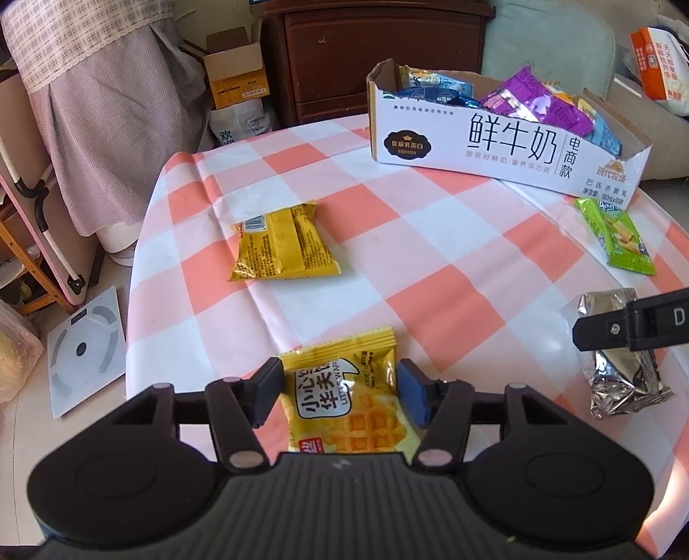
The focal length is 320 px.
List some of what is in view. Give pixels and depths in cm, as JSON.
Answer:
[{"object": "scale", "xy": [83, 340], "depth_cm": 54.0}, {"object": "yellow waffle packet", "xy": [345, 401], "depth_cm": 13.2}, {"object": "cardboard box", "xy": [234, 71], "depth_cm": 53.3}, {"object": "white milk carton box", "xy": [495, 147], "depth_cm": 23.7}, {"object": "dark wooden cabinet", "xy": [379, 48], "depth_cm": 48.4}]

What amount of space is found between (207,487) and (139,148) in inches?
25.85

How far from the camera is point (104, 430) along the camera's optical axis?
59mm

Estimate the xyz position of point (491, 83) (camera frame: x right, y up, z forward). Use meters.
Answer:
(0.204, 0.278, 0.333)

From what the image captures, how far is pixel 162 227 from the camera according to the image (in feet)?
0.841

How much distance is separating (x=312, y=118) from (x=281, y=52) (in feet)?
0.504

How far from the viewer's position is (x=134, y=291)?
214 mm

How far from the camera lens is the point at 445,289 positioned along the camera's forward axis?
0.194 m

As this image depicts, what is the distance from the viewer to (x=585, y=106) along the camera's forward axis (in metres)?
0.214

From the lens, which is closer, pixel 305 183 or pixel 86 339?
pixel 305 183

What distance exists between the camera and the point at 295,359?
0.143 metres

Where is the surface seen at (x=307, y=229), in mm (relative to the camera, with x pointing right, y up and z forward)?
(-22, 40, 209)

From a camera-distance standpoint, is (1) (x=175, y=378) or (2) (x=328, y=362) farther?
(1) (x=175, y=378)

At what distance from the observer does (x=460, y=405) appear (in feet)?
0.279

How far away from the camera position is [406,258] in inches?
8.30

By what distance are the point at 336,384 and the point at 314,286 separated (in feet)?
0.263

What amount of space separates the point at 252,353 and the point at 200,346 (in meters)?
0.035

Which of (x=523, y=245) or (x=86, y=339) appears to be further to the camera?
(x=86, y=339)
